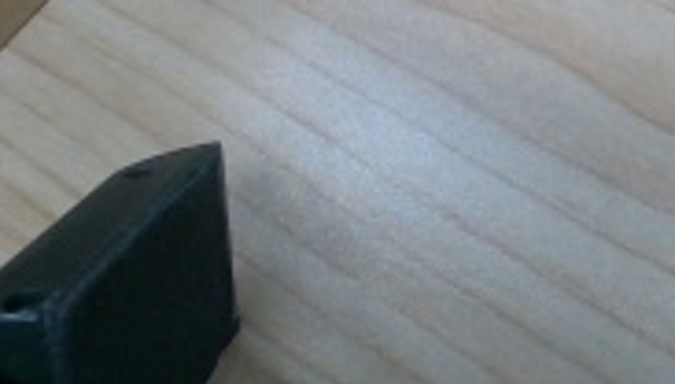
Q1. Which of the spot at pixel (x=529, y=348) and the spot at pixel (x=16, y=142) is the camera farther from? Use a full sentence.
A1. When the spot at pixel (x=529, y=348) and the spot at pixel (x=16, y=142) are compared by camera distance, the farther is the spot at pixel (x=16, y=142).

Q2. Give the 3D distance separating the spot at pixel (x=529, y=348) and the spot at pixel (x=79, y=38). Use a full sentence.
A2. Measured in 3D, the distance from the spot at pixel (x=529, y=348) to the spot at pixel (x=79, y=38) is 82 mm.

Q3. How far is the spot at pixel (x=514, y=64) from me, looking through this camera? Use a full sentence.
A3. The image puts the spot at pixel (x=514, y=64) at a depth of 115 mm.

